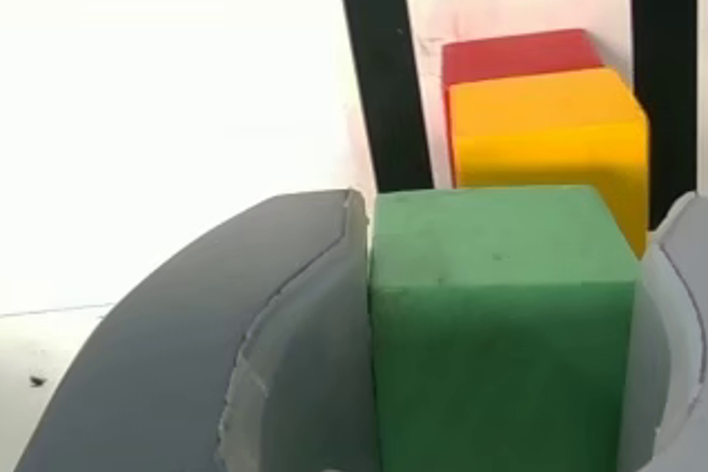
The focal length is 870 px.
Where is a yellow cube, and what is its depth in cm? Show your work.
Position in the image: (573, 128)
Edges: (455, 161), (646, 161)
Span in the image = 646 - 455 = 191 px
Real span: about 4.0 cm
Distance = focal length * real span / span in the image = 870 * 4.0 / 191 = 18.2 cm
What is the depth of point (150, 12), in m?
0.253
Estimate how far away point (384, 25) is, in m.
0.250
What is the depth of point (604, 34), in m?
0.246
